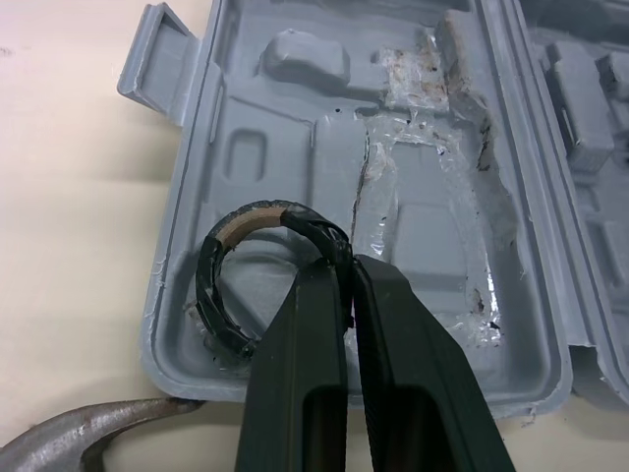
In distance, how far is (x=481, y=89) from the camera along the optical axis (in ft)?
0.526

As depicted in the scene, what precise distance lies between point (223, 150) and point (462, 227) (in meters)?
0.087

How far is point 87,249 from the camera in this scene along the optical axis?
0.125 m

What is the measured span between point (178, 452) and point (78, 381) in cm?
3.5

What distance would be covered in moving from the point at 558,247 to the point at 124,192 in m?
0.150

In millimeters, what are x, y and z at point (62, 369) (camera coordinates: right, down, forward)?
(-71, 37, 110)

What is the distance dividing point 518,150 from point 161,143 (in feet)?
0.441

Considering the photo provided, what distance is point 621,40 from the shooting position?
19.3cm

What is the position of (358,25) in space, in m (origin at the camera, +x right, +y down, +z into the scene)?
(0.022, -0.097, 0.173)

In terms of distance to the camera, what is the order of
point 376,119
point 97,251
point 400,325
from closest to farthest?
point 400,325 < point 97,251 < point 376,119

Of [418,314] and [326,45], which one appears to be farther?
[326,45]

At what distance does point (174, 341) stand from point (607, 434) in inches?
5.17

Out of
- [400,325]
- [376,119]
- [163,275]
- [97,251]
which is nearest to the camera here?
[400,325]

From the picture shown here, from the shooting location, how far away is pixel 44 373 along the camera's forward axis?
109 millimetres

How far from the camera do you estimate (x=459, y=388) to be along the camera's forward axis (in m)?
0.060

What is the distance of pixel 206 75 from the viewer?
136 millimetres

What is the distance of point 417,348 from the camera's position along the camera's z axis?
6.5cm

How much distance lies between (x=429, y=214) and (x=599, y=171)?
7.5cm

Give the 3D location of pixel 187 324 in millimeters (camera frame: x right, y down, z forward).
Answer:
(-34, 24, 106)

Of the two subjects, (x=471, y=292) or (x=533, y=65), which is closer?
(x=471, y=292)

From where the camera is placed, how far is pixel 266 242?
12.0 centimetres

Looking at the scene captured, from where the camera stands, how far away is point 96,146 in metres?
0.142

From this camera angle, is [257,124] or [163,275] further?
[257,124]
